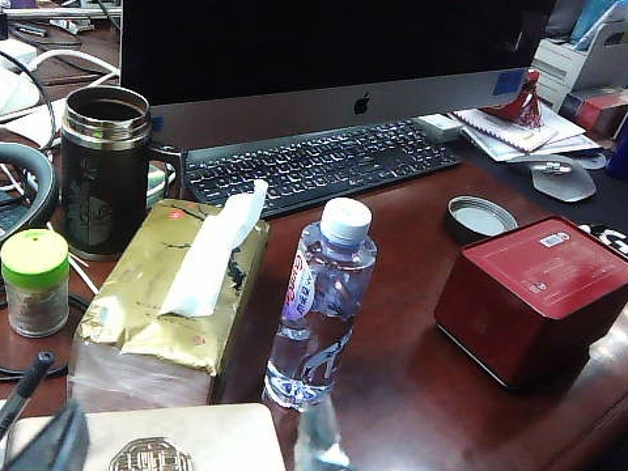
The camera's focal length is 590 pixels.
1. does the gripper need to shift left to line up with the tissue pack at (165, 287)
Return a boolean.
True
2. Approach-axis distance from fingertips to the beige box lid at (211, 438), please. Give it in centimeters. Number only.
15.7
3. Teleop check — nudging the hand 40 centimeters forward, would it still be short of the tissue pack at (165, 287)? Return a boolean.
False
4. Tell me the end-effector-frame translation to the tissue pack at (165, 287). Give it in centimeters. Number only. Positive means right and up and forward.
-5.5, -21.3, 27.4
